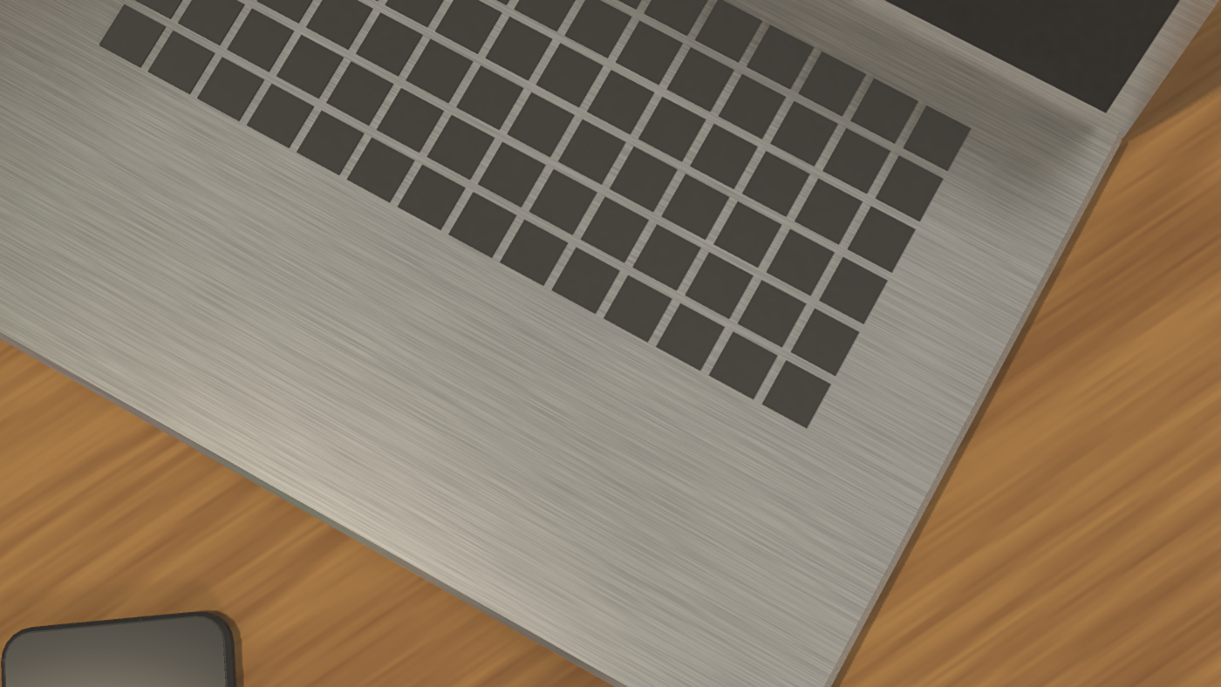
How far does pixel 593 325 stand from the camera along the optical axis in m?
0.65

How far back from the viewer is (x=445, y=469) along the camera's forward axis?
64.2 cm

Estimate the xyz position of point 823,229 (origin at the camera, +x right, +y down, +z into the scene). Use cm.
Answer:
(6.8, -3.6, 65.1)

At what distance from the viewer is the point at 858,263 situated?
0.65m

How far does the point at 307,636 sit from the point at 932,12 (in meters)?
0.28

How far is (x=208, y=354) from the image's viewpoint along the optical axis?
651mm

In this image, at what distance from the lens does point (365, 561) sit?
25.57 inches

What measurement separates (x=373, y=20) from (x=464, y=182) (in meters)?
0.06

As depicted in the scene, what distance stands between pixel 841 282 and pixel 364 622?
0.19 m

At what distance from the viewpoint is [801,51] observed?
662mm

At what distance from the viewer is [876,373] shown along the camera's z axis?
0.64 m

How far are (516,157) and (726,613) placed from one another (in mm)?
160

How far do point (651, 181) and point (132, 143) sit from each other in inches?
6.68

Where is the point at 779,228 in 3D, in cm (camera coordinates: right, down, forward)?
(5.4, -3.7, 65.1)

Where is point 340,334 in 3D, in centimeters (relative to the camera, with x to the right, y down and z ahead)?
(-8.6, -0.3, 65.1)

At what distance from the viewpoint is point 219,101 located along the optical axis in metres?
0.67

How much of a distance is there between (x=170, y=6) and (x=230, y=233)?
8.0 centimetres

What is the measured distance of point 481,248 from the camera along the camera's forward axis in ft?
2.14
